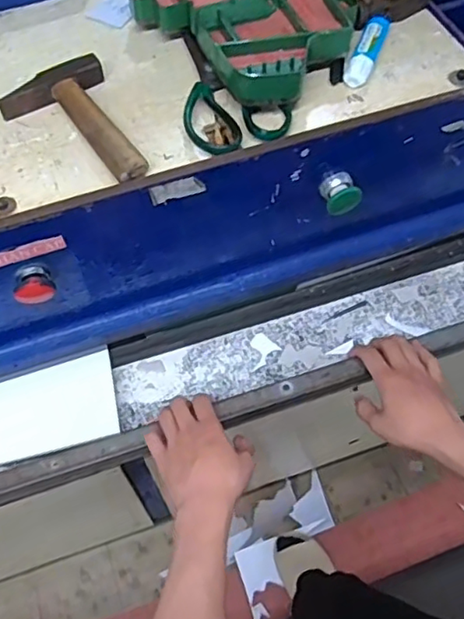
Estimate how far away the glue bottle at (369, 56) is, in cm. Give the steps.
Edges: (385, 17), (347, 86)
Real size parallel to the image plane: about 8.2 cm
Size in pixels = sqrt((385 - 347)^2 + (86 - 17)^2) = 79 px
Focal length: about 590 px
Distance = focal length * real size / size in pixels = 590 * 8.2 / 79 = 61.2 cm
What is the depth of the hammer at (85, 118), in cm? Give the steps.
Edges: (62, 62), (120, 182)
Real size parallel to the image plane: about 12.9 cm
Size in pixels = sqrt((120 - 62)^2 + (182 - 62)^2) = 133 px
Distance = focal length * real size / size in pixels = 590 * 12.9 / 133 = 57.2 cm
